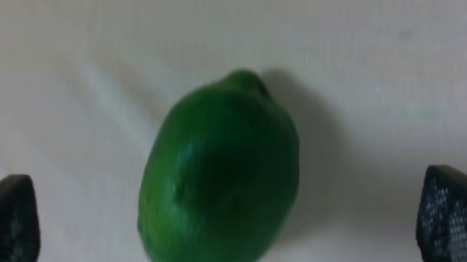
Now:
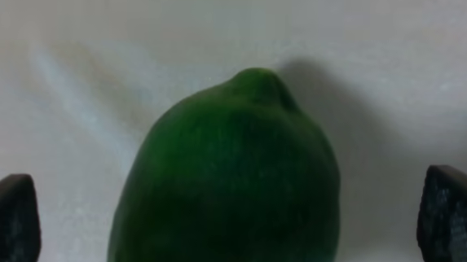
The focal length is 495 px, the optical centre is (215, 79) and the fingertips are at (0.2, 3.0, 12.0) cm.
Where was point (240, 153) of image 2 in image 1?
[232, 118]
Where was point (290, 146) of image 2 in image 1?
[267, 115]
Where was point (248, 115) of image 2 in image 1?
[238, 94]
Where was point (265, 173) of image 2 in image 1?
[250, 130]
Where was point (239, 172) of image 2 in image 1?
[233, 128]
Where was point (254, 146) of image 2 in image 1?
[242, 113]
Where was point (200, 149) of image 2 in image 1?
[207, 113]
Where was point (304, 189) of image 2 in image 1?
[277, 141]
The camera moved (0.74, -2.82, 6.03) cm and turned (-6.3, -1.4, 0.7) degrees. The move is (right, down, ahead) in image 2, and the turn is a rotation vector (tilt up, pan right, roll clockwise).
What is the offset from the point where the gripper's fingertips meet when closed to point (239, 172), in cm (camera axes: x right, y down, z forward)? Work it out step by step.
In image 1: (233, 128)
Lens distortion: small
With the camera's turn undone = (233, 128) rotated by (6.3, 1.4, -0.7) degrees = (245, 73)
Parallax in y = 73 - 172 = -99 px
Pixels from centre = 73 - 79 = -6 px
Depth = (focal length · move down - pixels from centre · move ahead) / parallax = (495 · (-2.82) - (-6) · 6.03) / (-99) = (-1395.9 - (-36.18)) / (-99) = -1359.72 / (-99) = 13.7 cm
Right of the camera = (x - centre x) · depth / focal length = (239 - 215) · 13.7 / 495 = 0.7 cm
Down from the camera = (y - centre y) · depth / focal length = (172 - 79) · 13.7 / 495 = 2.6 cm
Offset = (right, down, depth) - fingertips = (0.7, 2.6, 13.7) - (0.2, 3.0, 12.0) = (0.5, -0.4, 1.7) cm
Is that point where the fingertips would close? no
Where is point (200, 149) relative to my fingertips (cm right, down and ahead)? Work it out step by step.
In image 1: (207, 113)
Lens distortion: small
With the camera's turn undone = (207, 113) rotated by (6.3, 1.4, -0.7) degrees = (219, 59)
Parallax in y = 59 - 149 = -90 px
Pixels from centre = 59 - 79 = -20 px
Depth = (focal length · move down - pixels from centre · move ahead) / parallax = (495 · (-2.82) - (-20) · 6.03) / (-90) = (-1395.9 - (-120.6)) / (-90) = -1275.3 / (-90) = 14.2 cm
Right of the camera = (x - centre x) · depth / focal length = (200 - 215) · 14.2 / 495 = -0.4 cm
Down from the camera = (y - centre y) · depth / focal length = (149 - 79) · 14.2 / 495 = 2.0 cm
Offset = (right, down, depth) - fingertips = (-0.4, 2.0, 14.2) - (0.2, 3.0, 12.0) = (-0.6, -1.0, 2.2) cm
Is that point where the fingertips would close? no
